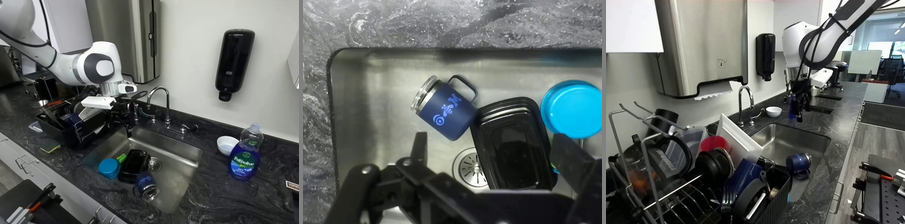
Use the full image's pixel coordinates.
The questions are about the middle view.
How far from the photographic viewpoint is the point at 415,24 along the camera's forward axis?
1.167 feet

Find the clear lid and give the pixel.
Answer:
(424, 93)

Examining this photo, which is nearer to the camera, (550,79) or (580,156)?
(580,156)

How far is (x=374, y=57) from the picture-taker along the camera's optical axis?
515mm

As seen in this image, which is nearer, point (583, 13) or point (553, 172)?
point (583, 13)

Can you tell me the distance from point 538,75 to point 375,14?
0.33 metres

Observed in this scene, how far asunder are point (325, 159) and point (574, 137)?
487 millimetres

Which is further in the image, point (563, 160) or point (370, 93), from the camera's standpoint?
point (370, 93)

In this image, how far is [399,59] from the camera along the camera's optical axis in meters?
0.51

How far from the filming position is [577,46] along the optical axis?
12.78 inches

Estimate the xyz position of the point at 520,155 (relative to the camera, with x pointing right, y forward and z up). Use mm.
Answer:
(138, 469, -90)

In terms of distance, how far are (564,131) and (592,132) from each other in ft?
0.16

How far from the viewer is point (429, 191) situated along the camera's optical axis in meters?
0.09

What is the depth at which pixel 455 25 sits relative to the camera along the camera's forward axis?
0.35 metres

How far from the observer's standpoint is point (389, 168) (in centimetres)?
11.8

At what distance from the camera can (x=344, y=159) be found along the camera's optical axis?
47.3cm

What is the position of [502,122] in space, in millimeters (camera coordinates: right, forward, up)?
(101, 463, -22)

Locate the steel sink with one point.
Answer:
(389,133)

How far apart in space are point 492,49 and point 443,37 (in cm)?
7.8

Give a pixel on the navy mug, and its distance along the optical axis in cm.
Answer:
[448,115], 43.5 cm
